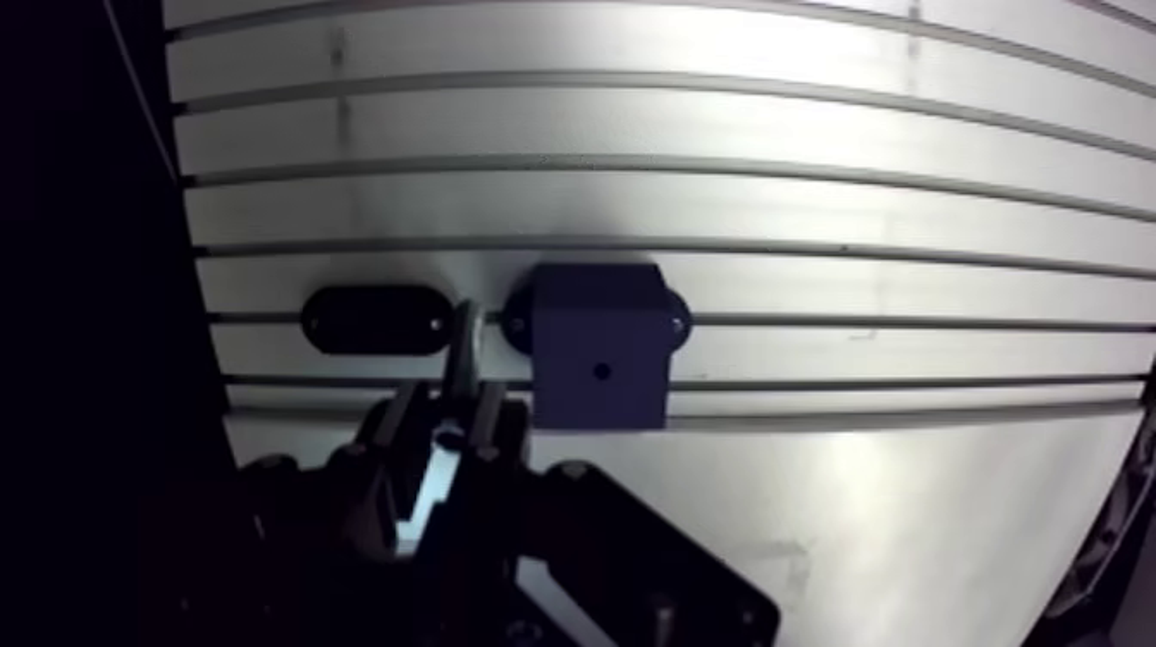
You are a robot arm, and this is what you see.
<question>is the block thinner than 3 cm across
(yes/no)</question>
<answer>no</answer>
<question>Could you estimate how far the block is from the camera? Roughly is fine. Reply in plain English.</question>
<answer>Seen from the camera, the block lies at a depth of 35 cm.</answer>
